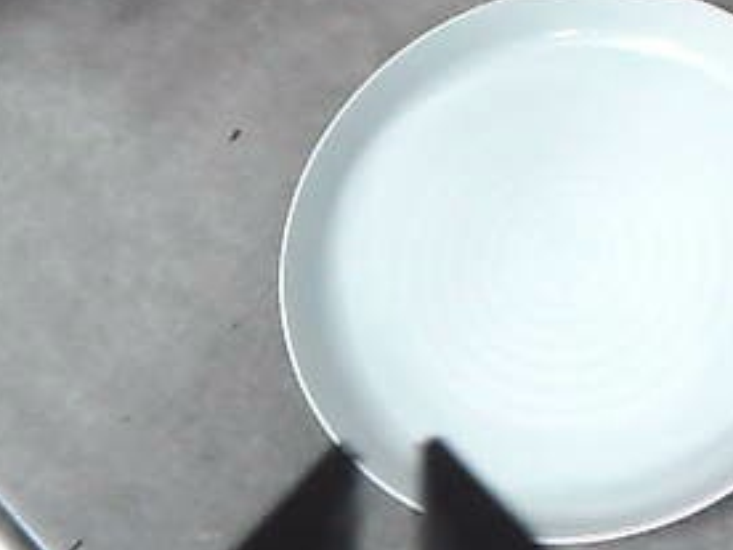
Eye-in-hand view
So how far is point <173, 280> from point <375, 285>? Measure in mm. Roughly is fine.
82 millimeters
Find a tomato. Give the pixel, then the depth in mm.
I can't spot any tomato.
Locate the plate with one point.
<577, 253>
